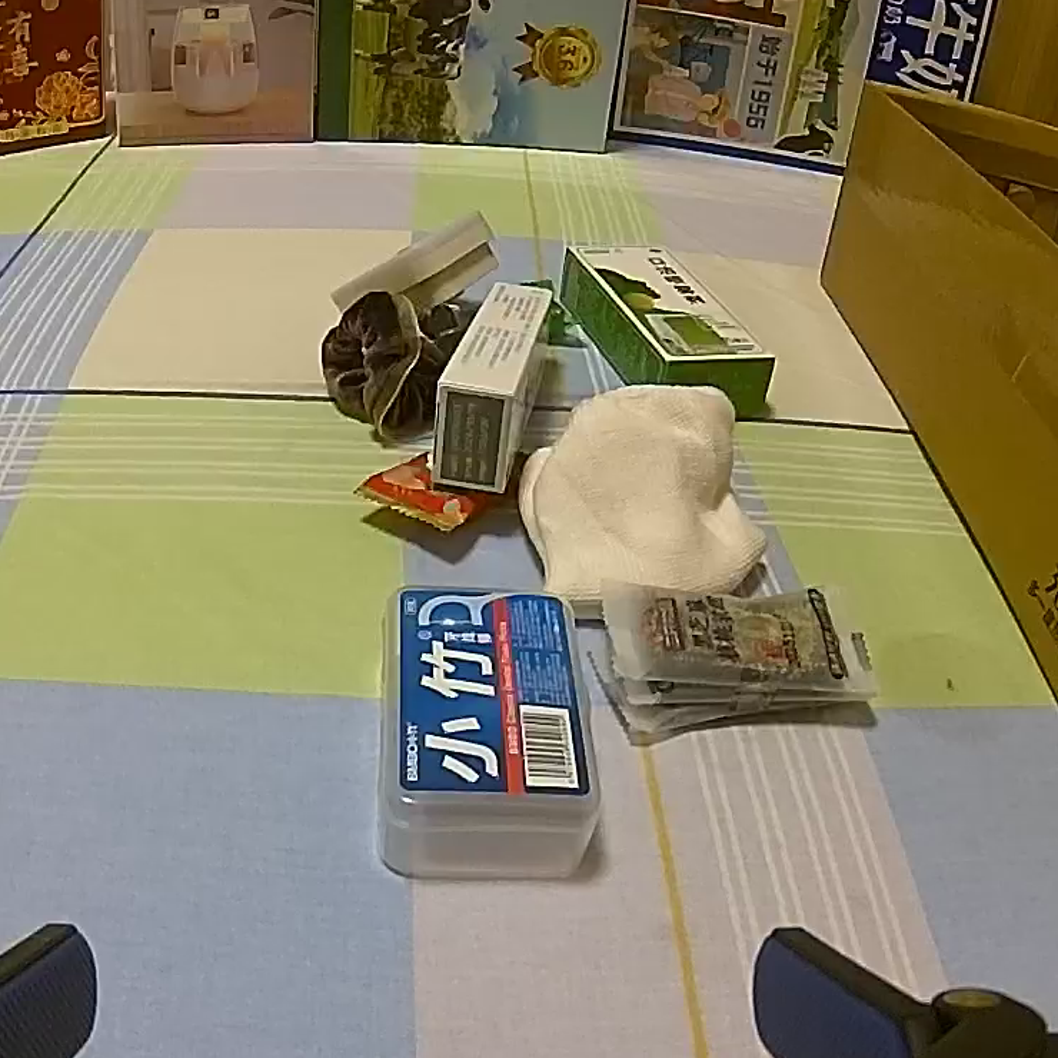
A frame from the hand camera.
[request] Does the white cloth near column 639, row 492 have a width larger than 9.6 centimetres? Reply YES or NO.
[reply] NO
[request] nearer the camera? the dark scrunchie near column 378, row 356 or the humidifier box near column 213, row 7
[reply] dark scrunchie
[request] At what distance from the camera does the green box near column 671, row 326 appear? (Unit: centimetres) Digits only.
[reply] 41.5
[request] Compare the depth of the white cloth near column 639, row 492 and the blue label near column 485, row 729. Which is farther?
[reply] white cloth
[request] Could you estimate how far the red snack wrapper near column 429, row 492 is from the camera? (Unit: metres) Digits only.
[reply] 0.367
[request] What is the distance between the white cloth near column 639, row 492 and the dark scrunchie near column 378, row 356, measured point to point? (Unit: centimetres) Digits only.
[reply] 12.7
